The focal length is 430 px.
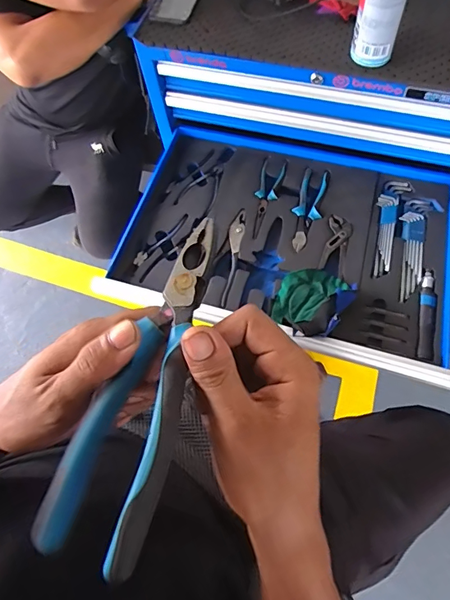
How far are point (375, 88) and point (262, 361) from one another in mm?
597

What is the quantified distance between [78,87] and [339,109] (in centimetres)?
63.2

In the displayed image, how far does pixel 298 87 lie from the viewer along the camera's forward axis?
2.364 feet

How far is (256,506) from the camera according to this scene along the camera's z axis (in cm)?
26.2

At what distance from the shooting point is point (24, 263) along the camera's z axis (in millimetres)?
1635

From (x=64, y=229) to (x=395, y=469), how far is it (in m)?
1.400

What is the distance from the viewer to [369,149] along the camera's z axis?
0.810 m

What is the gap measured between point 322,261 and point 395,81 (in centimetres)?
32.6

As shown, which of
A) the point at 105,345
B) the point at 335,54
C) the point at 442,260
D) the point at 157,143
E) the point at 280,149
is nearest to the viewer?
the point at 105,345

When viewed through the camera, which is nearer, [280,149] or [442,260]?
[442,260]

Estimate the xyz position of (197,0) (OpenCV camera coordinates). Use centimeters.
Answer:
(-5.2, -55.8, 72.6)

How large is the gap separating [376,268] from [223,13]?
0.537 metres

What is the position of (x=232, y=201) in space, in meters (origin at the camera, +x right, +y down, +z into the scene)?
(0.016, -0.200, 0.840)

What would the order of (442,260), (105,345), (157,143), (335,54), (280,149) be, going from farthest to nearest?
(157,143)
(280,149)
(442,260)
(335,54)
(105,345)

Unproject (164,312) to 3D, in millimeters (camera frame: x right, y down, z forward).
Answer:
(-39, 6, 287)

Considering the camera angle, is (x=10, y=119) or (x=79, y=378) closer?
(x=79, y=378)

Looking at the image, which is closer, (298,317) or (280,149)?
(298,317)

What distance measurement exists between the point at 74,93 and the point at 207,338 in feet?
3.226

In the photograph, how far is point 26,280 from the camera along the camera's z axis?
1598 millimetres

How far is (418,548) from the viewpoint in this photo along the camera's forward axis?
1205mm

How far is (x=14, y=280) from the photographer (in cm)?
160.0

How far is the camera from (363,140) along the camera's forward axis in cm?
79.5

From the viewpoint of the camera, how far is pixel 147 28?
0.703 m
